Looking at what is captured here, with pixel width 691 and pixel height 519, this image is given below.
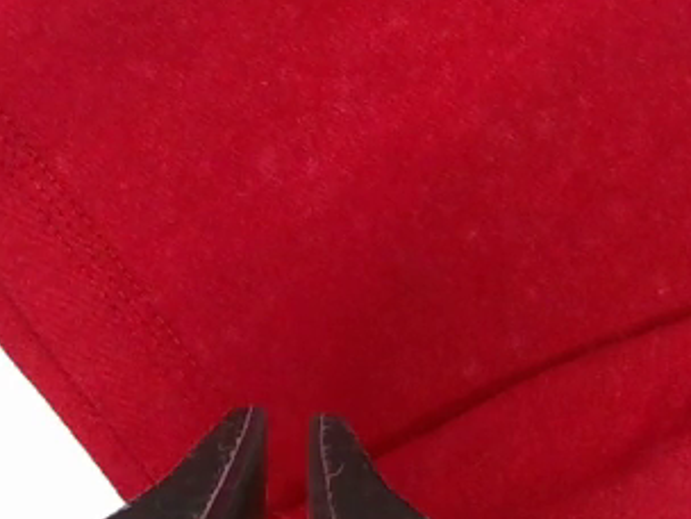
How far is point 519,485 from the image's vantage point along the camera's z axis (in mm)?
197

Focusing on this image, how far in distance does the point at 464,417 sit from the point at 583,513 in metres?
0.034

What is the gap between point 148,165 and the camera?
196 mm

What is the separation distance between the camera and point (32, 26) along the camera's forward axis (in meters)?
0.194

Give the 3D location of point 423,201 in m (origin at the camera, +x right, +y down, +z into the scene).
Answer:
(0.017, -0.012, 0.197)

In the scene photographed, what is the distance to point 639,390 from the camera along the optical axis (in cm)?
19.7

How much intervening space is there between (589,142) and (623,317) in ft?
0.129

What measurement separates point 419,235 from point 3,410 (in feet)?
0.340

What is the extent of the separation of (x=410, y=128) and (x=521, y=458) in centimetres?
7.7

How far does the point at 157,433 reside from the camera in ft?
0.652

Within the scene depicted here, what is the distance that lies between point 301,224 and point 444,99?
0.041m

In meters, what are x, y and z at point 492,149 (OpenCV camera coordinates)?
(0.032, -0.024, 0.197)

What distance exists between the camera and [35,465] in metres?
0.202

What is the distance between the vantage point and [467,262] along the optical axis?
198 millimetres

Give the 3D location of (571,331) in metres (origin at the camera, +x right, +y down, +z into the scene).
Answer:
(0.050, 0.016, 0.198)

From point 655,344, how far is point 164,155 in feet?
0.379

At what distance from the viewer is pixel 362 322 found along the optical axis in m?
0.198

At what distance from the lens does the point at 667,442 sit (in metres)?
0.196
